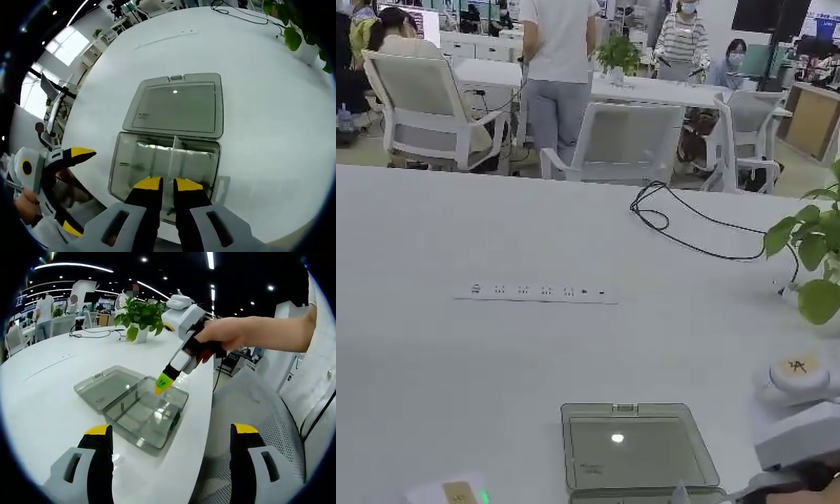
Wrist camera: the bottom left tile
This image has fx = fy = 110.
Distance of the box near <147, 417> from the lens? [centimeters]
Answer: Seen from the camera, the box near <147, 417> lies at a depth of 22.7 cm.
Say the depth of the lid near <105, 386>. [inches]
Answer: The estimated depth of the lid near <105, 386> from the camera is 9.4 in.
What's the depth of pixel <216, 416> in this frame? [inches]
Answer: Pixel <216, 416> has a depth from the camera of 11.3 in.
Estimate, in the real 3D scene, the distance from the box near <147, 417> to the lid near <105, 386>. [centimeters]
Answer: From the box near <147, 417> to the lid near <105, 386> it is 13.0 cm.
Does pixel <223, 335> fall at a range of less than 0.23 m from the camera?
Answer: yes
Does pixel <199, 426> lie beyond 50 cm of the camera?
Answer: no
